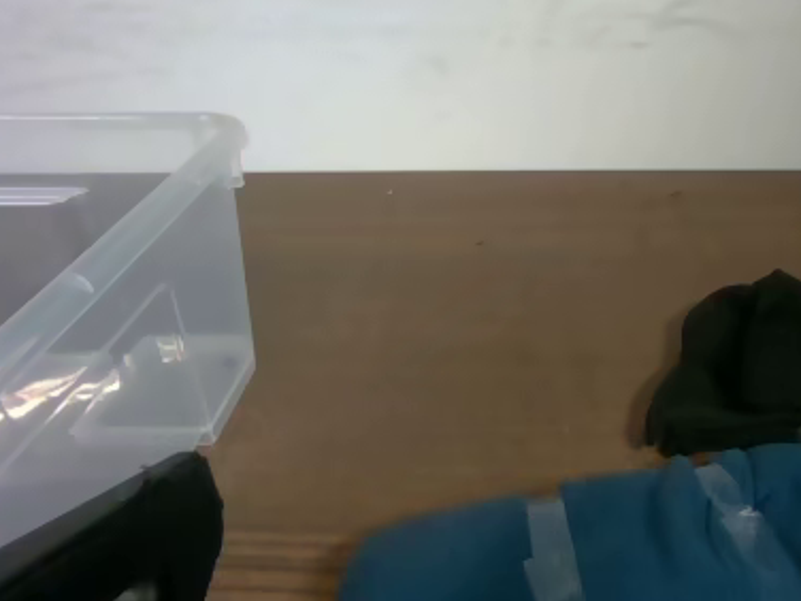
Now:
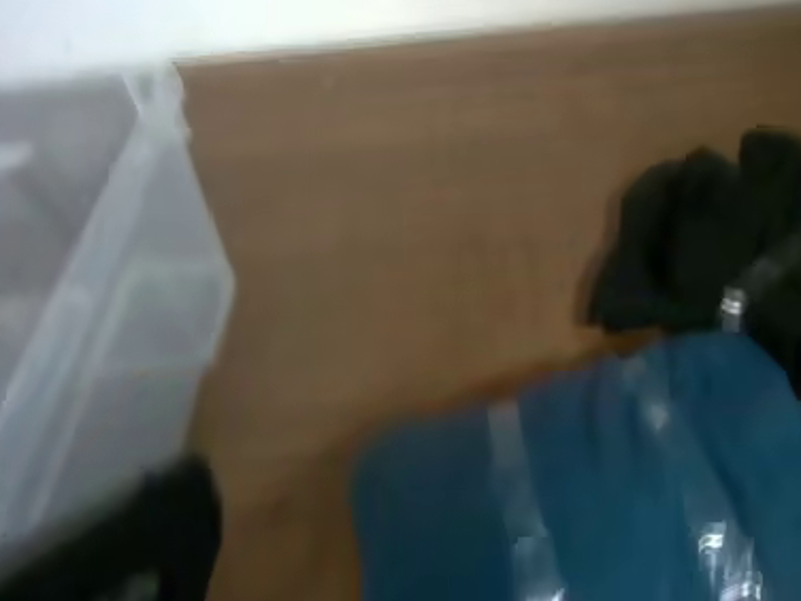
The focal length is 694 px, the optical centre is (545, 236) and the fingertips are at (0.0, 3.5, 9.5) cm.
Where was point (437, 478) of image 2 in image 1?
[456, 569]
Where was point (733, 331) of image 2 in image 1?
out of view
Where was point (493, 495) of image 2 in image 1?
[526, 592]
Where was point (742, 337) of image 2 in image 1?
out of view
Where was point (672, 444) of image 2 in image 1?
[758, 558]
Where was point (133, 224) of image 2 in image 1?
[164, 238]
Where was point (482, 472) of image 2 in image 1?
[515, 564]
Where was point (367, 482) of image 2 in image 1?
[363, 571]
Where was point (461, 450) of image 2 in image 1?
[489, 540]
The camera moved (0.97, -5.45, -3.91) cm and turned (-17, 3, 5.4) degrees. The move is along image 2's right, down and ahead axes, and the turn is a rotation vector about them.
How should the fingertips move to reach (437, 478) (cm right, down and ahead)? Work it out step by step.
Same point in image 1: (456, 569)
Lens distortion: small
Corrected for the turn = (456, 569) rotated by (17, -3, -5.4) degrees = (448, 351)
Parallax in y = 351 - 478 = -127 px
Pixels from centre = 351 - 236 = 115 px
Depth = (focal length * move down - pixels from centre * move ahead) / parallax = (694 * (-5.45) - 115 * (-3.91)) / (-127) = (-3782.3 - (-449.65)) / (-127) = -3332.65 / (-127) = 26.2 cm
Right of the camera = (x - centre x) * depth / focal length = (437 - 545) * 26.2 / 694 = -4.1 cm
Down from the camera = (y - centre y) * depth / focal length = (478 - 236) * 26.2 / 694 = 9.1 cm
Offset = (right, down, depth) - fingertips = (-4.1, 9.1, 26.2) - (0.0, 3.5, 9.5) = (-4.1, 5.6, 16.7) cm
If I closed now, would that point be between the fingertips? no
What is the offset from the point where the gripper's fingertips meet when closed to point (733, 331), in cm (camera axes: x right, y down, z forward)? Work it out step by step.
Same point in image 1: out of view, so can't triangulate
Depth by eye: about 33.4 cm
Right of the camera = (x - centre x) * depth / focal length = (733 - 545) * 33.4 / 694 = 9.0 cm
Down from the camera = (y - centre y) * depth / focal length = (331 - 236) * 33.4 / 694 = 4.6 cm
Offset = (right, down, depth) - fingertips = (9.0, 4.6, 33.4) - (0.0, 3.5, 9.5) = (9.0, 1.1, 23.9) cm
If I closed now, would that point be between the fingertips? no
